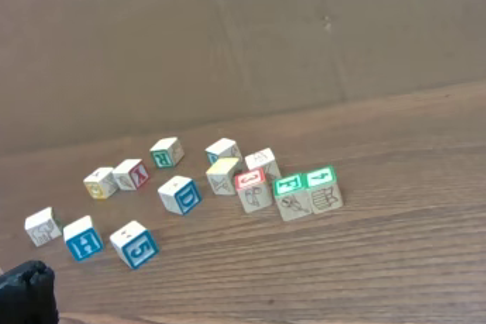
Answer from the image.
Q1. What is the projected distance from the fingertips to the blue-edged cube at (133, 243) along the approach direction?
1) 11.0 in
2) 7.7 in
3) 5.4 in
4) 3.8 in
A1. 1

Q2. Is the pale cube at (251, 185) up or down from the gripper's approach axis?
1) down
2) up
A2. 1

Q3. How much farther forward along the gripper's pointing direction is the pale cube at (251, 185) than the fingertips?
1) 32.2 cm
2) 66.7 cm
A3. 1

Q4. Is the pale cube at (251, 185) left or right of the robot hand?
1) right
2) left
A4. 2

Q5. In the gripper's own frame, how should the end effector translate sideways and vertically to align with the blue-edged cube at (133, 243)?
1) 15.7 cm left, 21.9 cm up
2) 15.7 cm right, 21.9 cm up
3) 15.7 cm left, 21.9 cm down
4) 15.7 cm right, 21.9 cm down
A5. 3

